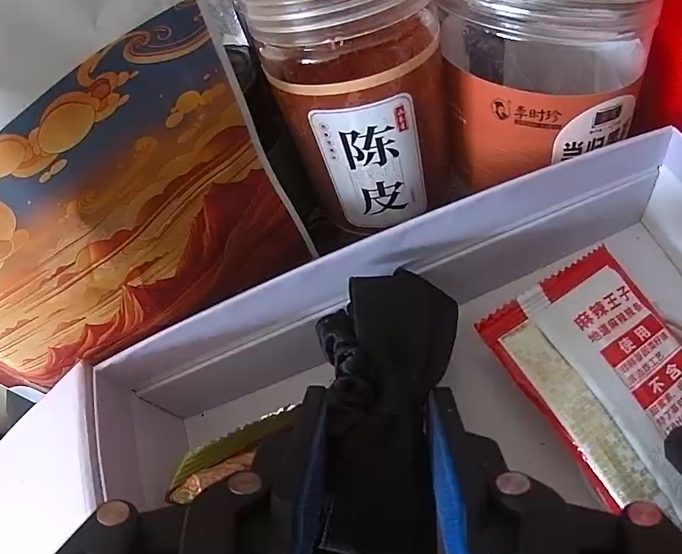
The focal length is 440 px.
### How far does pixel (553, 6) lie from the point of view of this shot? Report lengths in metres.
Roughly 0.097 metres

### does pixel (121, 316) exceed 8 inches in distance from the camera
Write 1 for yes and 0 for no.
0

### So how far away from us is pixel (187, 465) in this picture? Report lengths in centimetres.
Roughly 12.7 centimetres

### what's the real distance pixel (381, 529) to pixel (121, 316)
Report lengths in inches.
Roughly 3.8 inches

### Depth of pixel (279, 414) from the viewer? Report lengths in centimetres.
Roughly 13.2 centimetres

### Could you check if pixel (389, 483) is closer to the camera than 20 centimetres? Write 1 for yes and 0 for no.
1

